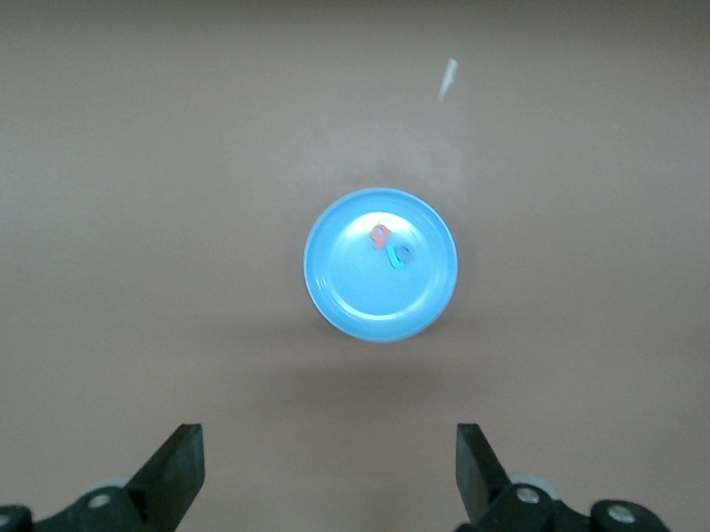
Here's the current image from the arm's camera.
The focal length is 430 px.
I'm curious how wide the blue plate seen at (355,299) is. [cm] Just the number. 20.2
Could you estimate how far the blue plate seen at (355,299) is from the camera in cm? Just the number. 57.3
